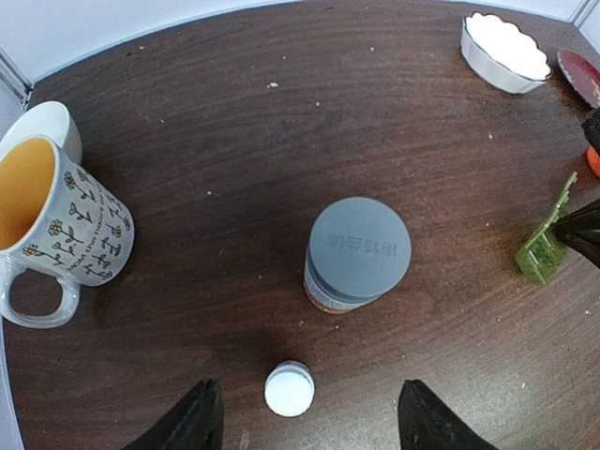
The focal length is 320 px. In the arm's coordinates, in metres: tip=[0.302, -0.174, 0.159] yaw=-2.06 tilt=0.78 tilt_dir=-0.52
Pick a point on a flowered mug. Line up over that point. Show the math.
Flowered mug: pixel (66, 229)
Going straight down, the gripper lands at: (307, 373)
Error right in the picture ≈ -0.157 m
Error up in the picture ≈ 0.076 m
Picture right, in the arm's axes = (cos(yaw), sin(yaw)) = (cos(-2.06), sin(-2.06)) = (-0.470, -0.883)
Picture up, in the arm's axes = (-sin(yaw), cos(yaw)) = (0.883, -0.470)
Move = error right × picture right + error up × picture up = -0.157 × (-0.470, -0.883) + 0.076 × (0.883, -0.470) = (0.141, 0.103) m
Target = tip + move = (0.302, -0.174) + (0.141, 0.103) = (0.443, -0.071) m
Length of the move = √(0.141² + 0.103²) = 0.175 m
Lined up before the move (within 0.02 m)? 0.175 ≥ 0.02, so no
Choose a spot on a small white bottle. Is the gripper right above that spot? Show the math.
Small white bottle: pixel (291, 384)
Going straight down, the gripper lands at: (307, 373)
Error right in the picture ≈ -0.010 m
Error up in the picture ≈ -0.007 m
Picture right, in the arm's axes = (cos(yaw), sin(yaw)) = (cos(-2.06), sin(-2.06)) = (-0.470, -0.883)
Picture up, in the arm's axes = (-sin(yaw), cos(yaw)) = (0.883, -0.470)
Move = error right × picture right + error up × picture up = -0.010 × (-0.470, -0.883) + (-0.007) × (0.883, -0.470) = (-0.001, 0.012) m
Target = tip + move = (0.302, -0.174) + (-0.001, 0.012) = (0.301, -0.162) m
Length of the move = √((-0.001)² + 0.012²) = 0.012 m
Lined up (within 0.02 m)? 0.012 < 0.02, so yes
